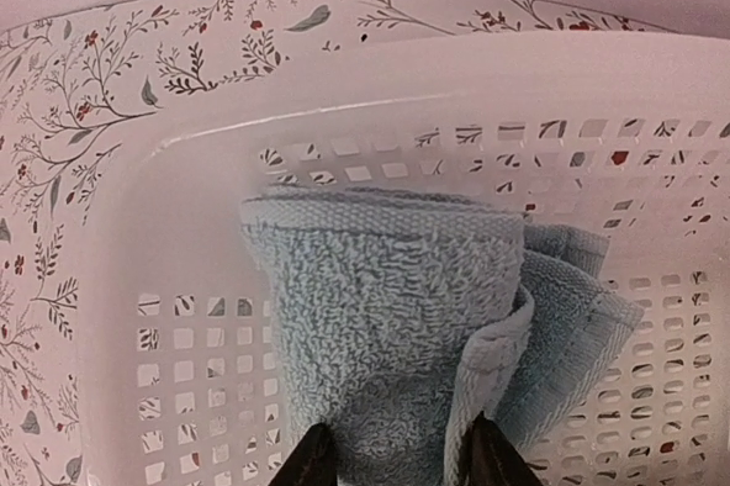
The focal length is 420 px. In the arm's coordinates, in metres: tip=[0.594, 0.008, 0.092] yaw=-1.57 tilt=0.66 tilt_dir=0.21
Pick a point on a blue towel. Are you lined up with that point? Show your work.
Blue towel: at (410, 292)
Going straight down, the gripper lands at: (402, 440)
Gap right in the picture ≈ 0.004 m
Gap up in the picture ≈ 0.037 m
Picture right, in the arm's axes = (cos(yaw), sin(yaw)) = (cos(-1.57), sin(-1.57)) = (0.001, -1.000)
Picture up, in the arm's axes = (-sin(yaw), cos(yaw)) = (1.000, 0.001)
Move = gap right * picture right + gap up * picture up = 0.004 * (0.001, -1.000) + 0.037 * (1.000, 0.001) = (0.037, -0.004) m
New position = tip + move = (0.594, 0.008) + (0.037, -0.004) = (0.631, 0.004) m
Distance to move = sqrt(0.037^2 + (-0.004)^2) = 0.037 m
Lined up (within 0.02 m)? 0.037 >= 0.02, so no
